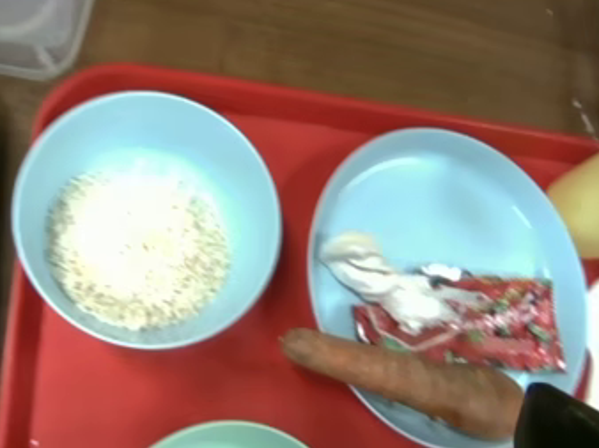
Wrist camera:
Relative to the red snack wrapper, does the gripper go toward or away from it when sliding slightly left in the camera's view?
away from
Which sideways error, right or left from the camera's view, does the red snack wrapper have when the gripper is the reference?
right
Camera's-eye view: which sideways move, right or left, would carry the gripper clear of the carrot?
left
